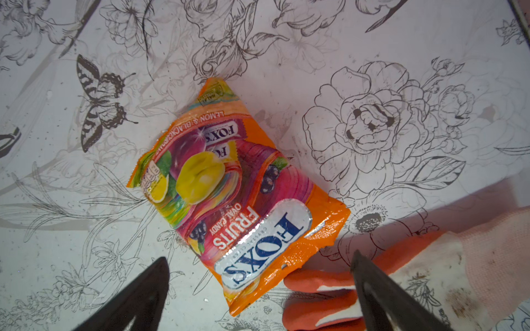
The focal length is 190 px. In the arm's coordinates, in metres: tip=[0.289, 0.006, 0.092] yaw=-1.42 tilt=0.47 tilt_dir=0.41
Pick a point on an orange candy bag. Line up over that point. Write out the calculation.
Orange candy bag: at (252, 216)
Going straight down, the gripper lands at: (265, 232)
Gap right in the image ≈ -0.009 m
Gap up in the image ≈ 0.013 m
Image right, in the arm's axes = (cos(yaw), sin(yaw)) = (cos(-1.42), sin(-1.42)) = (0.150, -0.989)
Image up, in the arm's axes = (-sin(yaw), cos(yaw)) = (0.989, 0.150)
Move = gap right * image right + gap up * image up = -0.009 * (0.150, -0.989) + 0.013 * (0.989, 0.150) = (0.012, 0.011) m
Goal = tip + move = (0.289, 0.006) + (0.012, 0.011) = (0.301, 0.017) m
Distance to move = sqrt(0.012^2 + 0.011^2) = 0.016 m
Lined up before moving (within 0.02 m)? 0.016 < 0.02, so yes
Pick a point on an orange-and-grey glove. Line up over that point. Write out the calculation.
Orange-and-grey glove: at (464, 274)
Going straight down, the gripper lands at: (265, 232)
Gap right in the image ≈ 0.149 m
Gap up in the image ≈ -0.031 m
Image right, in the arm's axes = (cos(yaw), sin(yaw)) = (cos(-1.42), sin(-1.42)) = (0.150, -0.989)
Image up, in the arm's axes = (-sin(yaw), cos(yaw)) = (0.989, 0.150)
Move = gap right * image right + gap up * image up = 0.149 * (0.150, -0.989) + (-0.031) * (0.989, 0.150) = (-0.008, -0.152) m
Goal = tip + move = (0.289, 0.006) + (-0.008, -0.152) = (0.281, -0.146) m
Distance to move = sqrt((-0.008)^2 + (-0.152)^2) = 0.152 m
Lined up before moving (within 0.02 m)? 0.152 >= 0.02, so no
